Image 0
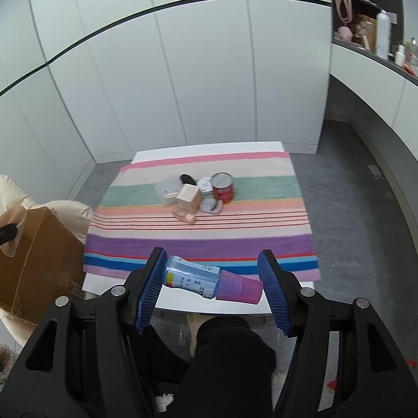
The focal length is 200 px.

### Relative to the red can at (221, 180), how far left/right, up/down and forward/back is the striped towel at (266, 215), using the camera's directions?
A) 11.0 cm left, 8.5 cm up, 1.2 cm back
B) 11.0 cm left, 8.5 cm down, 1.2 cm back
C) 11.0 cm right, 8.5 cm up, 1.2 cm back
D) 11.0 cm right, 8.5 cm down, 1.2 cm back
D

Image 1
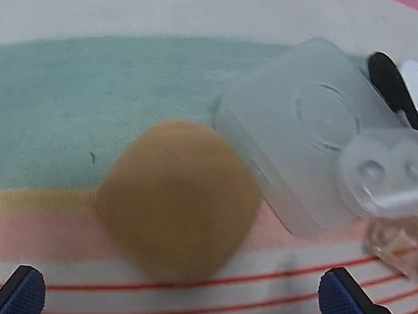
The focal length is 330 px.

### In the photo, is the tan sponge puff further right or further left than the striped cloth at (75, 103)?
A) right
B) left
A

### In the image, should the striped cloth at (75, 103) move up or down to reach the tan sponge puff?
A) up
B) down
B

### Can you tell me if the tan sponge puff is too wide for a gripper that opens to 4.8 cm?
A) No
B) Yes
B

